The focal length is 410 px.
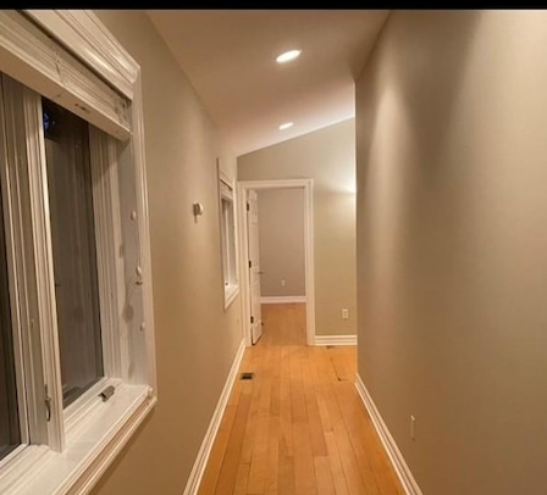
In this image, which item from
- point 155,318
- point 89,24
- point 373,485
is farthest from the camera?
point 373,485

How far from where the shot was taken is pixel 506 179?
1232mm

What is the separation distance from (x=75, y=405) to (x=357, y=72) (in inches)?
130

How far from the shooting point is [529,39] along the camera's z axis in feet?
3.69

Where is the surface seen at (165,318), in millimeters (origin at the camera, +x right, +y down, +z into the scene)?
(-497, 332, 1890)

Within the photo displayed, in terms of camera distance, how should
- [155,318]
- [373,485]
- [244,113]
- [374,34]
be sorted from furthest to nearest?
1. [244,113]
2. [374,34]
3. [373,485]
4. [155,318]

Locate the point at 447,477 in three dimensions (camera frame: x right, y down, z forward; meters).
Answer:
(0.73, 0.97, 1.64)

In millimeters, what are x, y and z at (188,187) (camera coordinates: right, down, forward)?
(-515, -359, 2578)

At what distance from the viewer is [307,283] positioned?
5462 mm

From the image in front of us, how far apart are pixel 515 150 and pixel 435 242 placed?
71 cm

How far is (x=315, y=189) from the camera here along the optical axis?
549cm

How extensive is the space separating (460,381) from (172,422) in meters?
1.30

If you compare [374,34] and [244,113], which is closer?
[374,34]

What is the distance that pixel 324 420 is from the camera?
10.5ft

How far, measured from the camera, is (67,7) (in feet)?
1.15

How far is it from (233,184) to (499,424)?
14.1ft

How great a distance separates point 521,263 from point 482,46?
744 mm

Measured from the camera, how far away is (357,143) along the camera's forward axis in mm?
3878

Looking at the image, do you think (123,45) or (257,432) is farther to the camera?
(257,432)

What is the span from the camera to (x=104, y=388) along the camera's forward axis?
1487 mm

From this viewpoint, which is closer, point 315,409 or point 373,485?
point 373,485

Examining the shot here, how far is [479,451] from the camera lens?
4.46 ft

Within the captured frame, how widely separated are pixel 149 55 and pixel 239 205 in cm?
363
